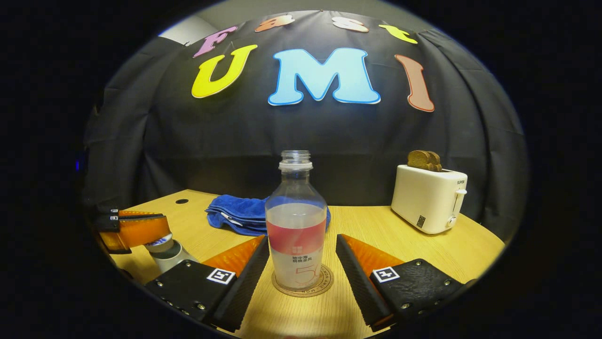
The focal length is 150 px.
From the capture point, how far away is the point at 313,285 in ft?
0.456

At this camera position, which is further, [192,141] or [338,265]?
[192,141]

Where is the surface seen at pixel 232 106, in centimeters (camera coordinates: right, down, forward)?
(-25.7, -27.8, 46.2)

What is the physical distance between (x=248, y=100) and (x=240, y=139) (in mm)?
159

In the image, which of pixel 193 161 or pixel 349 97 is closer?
pixel 349 97

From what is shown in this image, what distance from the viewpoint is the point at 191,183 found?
0.551 meters

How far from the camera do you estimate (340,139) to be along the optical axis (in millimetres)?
427

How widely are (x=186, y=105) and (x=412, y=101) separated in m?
0.911

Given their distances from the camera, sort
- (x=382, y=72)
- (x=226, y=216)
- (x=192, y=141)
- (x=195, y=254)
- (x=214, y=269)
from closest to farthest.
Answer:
(x=214, y=269) → (x=195, y=254) → (x=226, y=216) → (x=382, y=72) → (x=192, y=141)

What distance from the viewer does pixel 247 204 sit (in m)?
0.378

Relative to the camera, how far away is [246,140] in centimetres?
47.8

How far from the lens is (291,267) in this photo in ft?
0.412

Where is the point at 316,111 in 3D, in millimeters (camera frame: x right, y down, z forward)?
(44, -210, 422)

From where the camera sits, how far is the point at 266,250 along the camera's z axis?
127 mm

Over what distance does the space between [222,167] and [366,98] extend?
57.2 centimetres

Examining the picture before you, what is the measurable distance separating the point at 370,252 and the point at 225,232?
31.3 cm

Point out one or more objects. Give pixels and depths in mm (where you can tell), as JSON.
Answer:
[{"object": "water bottle", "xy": [296, 221]}, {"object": "white toaster", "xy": [429, 197], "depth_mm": 234}, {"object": "folded blue towel", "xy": [234, 214], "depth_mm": 314}, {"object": "round coaster", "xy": [304, 292]}, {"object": "bench", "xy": [376, 221], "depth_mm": 346}, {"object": "teapot", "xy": [169, 252]}]

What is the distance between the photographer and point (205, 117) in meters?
0.478
